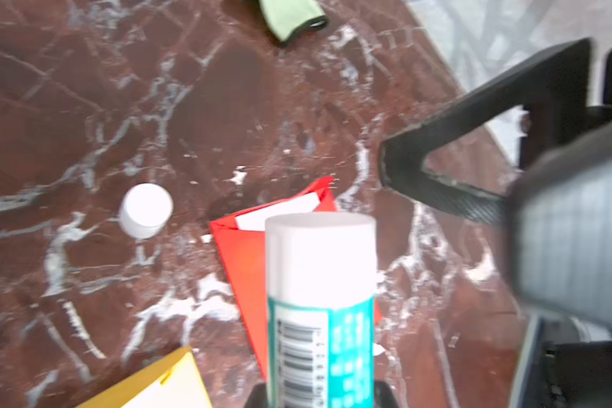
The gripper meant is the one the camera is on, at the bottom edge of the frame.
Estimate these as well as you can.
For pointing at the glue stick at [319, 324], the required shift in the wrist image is up.
